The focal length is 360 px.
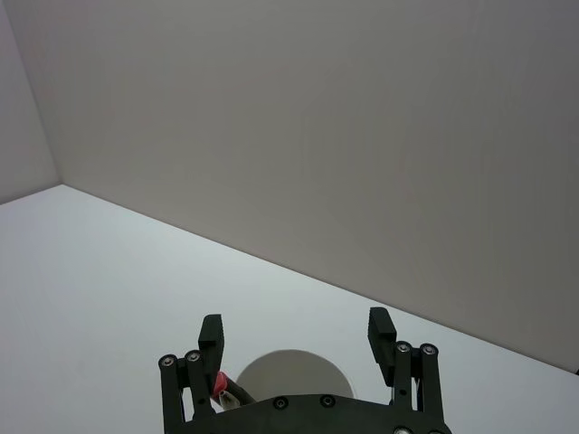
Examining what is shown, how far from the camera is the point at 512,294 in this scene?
1.256 feet

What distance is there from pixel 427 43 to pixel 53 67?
0.594m

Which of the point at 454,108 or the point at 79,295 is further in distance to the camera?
the point at 79,295

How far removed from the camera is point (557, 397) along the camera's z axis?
1.187 ft

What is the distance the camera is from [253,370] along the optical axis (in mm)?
267

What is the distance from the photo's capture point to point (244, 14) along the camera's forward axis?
39.3 cm

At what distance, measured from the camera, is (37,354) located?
15.75 inches

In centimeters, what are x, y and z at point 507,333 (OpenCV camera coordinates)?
(25.3, 13.4, 40.6)

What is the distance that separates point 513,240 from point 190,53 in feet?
1.415

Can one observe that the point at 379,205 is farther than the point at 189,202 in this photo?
No

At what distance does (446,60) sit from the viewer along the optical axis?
1.049 ft

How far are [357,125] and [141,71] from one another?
324mm

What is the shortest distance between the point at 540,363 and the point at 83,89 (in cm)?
74.7

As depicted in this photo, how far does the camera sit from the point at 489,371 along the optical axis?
15.28 inches

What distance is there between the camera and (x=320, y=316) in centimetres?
45.7

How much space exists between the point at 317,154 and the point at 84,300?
36.1cm

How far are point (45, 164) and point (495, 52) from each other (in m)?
0.785

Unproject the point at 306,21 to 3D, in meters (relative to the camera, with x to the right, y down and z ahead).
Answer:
(0.019, -0.203, 0.366)

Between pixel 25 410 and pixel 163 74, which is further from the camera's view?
pixel 163 74

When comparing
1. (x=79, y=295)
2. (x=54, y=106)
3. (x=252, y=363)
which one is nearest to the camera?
(x=252, y=363)

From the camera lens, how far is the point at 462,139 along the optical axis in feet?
1.122

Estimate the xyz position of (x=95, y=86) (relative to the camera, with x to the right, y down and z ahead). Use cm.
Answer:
(-30.6, -20.9, 56.2)

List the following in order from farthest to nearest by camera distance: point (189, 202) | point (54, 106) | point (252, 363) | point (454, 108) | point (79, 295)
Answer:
point (54, 106) > point (189, 202) > point (79, 295) > point (454, 108) > point (252, 363)
